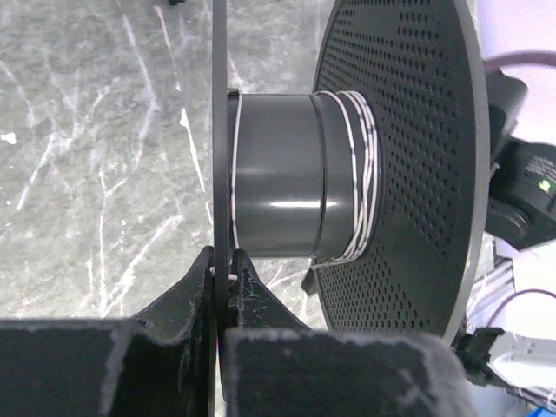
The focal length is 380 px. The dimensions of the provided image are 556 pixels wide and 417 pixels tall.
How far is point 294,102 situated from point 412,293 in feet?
0.280

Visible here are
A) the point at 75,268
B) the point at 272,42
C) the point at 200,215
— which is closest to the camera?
the point at 75,268

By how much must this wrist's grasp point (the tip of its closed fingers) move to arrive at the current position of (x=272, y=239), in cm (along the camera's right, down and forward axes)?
(1.7, -0.5, 1.2)

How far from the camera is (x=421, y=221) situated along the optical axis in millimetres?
132

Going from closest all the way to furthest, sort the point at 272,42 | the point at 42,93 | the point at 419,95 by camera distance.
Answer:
the point at 419,95 < the point at 42,93 < the point at 272,42

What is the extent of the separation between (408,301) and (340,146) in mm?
62

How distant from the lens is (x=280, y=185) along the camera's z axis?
146 millimetres

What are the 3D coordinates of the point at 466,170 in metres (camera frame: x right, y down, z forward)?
(0.054, -0.011, 0.112)

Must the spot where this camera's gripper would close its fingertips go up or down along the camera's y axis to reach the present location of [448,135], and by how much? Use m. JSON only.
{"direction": "up", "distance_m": 0.041}

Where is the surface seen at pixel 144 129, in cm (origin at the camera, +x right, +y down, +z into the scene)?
(-14.9, -8.8, 40.6)

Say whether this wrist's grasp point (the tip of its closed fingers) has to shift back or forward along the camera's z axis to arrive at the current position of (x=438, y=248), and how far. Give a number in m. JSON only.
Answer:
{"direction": "back", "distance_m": 0.025}

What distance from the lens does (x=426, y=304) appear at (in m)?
0.127

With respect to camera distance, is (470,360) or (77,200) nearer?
(77,200)

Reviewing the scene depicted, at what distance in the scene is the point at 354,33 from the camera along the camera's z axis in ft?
0.588

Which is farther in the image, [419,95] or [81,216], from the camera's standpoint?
[81,216]

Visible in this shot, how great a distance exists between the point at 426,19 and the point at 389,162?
1.96 inches

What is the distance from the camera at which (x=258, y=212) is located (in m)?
0.149

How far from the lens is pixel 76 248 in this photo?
0.376 m

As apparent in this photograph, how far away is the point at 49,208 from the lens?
359 millimetres

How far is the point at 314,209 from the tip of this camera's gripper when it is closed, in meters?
0.039

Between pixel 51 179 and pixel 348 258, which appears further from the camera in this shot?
pixel 51 179

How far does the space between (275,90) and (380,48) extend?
35.4 cm

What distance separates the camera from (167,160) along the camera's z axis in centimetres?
42.3

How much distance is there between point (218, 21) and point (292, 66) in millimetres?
444

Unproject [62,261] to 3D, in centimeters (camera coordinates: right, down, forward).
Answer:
(-22.4, 5.5, 36.9)

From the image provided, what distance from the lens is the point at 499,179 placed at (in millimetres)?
336
